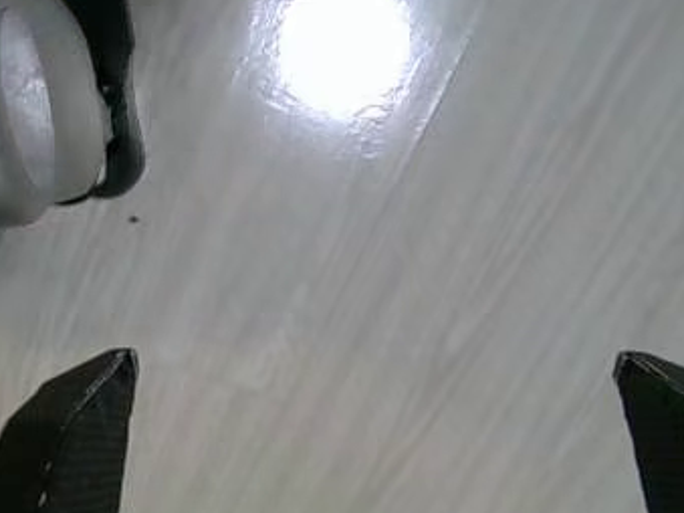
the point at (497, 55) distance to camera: 0.60 meters.
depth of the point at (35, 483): 0.08 meters.
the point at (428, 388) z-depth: 0.68 meters.
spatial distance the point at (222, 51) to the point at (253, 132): 0.06 meters.
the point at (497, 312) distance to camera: 0.67 meters.
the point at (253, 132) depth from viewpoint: 0.59 meters.
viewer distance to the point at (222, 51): 0.57 meters.
